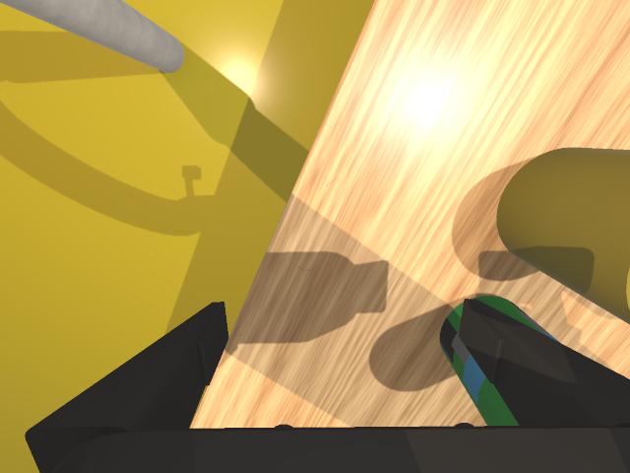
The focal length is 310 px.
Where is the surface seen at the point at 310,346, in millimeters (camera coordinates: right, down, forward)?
(-3, 72, 205)

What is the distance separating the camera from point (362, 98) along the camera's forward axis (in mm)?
159

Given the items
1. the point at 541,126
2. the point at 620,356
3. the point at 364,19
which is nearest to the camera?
the point at 541,126

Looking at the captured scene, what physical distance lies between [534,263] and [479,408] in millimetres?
77

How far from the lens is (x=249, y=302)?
19.5 centimetres

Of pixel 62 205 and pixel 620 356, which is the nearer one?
pixel 620 356

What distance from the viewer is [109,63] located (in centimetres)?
81.9

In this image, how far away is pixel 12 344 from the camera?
108.4 cm

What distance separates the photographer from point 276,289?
192 millimetres

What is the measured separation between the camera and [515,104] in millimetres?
160

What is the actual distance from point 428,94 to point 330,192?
0.070 metres

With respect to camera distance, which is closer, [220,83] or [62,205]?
[220,83]

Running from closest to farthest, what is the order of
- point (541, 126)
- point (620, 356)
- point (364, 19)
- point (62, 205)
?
point (541, 126) < point (620, 356) < point (364, 19) < point (62, 205)

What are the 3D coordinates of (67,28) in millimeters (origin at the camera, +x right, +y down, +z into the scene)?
(-381, -321, 481)

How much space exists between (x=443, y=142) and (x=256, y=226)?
82.8 cm

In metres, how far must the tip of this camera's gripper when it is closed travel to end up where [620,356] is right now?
0.213

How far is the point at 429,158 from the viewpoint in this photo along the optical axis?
168mm

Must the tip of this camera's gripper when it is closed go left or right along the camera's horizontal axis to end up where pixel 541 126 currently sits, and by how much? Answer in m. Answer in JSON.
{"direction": "right", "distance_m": 0.107}

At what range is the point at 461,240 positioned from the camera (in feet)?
0.601

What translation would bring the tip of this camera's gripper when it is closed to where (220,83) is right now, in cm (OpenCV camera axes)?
(-26.5, -44.2, 70.5)

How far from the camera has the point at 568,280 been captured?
0.136 m

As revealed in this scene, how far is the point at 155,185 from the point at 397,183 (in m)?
0.913

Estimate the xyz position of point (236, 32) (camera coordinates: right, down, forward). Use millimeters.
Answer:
(-200, -521, 797)

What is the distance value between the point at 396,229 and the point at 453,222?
3.3 centimetres

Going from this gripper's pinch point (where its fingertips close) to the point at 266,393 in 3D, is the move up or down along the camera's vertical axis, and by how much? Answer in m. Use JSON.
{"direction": "down", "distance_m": 0.075}

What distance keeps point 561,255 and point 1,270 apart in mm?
1409

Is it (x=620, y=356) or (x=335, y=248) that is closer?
(x=335, y=248)
